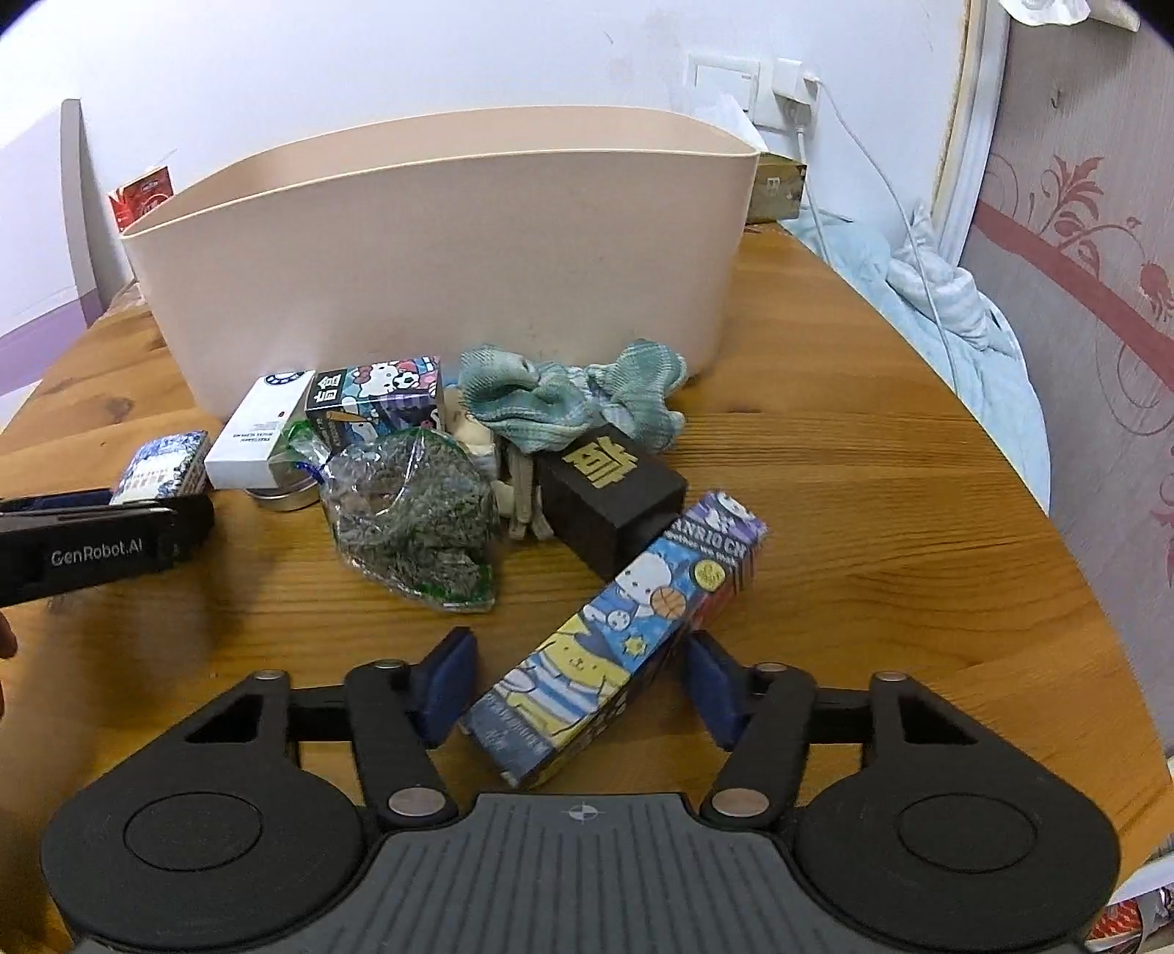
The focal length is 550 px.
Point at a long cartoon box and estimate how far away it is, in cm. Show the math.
Pixel: (624, 646)
Edges: (590, 602), (648, 667)
Span in the image = √((648 − 590)² + (667 − 602)²) = 87 px
Physical span ≈ 2.4 cm
Depth = focal length × physical span ÷ span in the image = 550 × 2.4 ÷ 87 = 15.2 cm
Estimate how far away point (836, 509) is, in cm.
20.9
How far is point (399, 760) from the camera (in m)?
0.07
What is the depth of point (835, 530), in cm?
20.2
